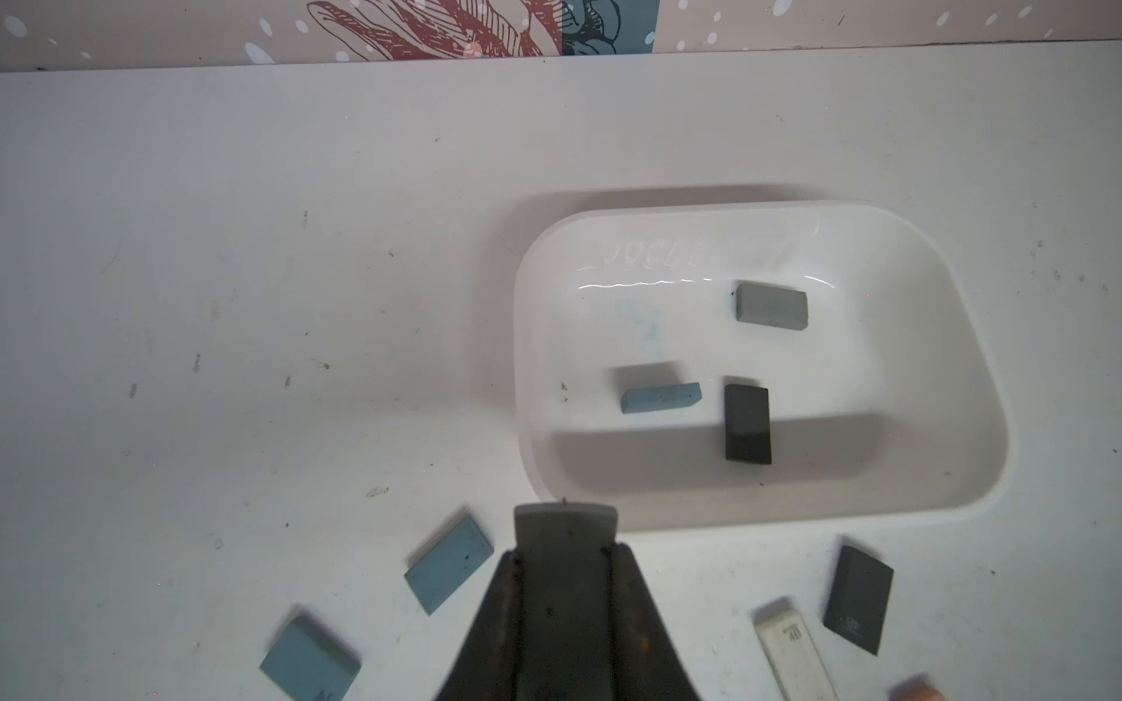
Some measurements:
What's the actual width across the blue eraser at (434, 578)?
25 mm
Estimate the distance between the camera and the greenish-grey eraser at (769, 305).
266 mm
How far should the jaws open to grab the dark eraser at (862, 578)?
30 mm
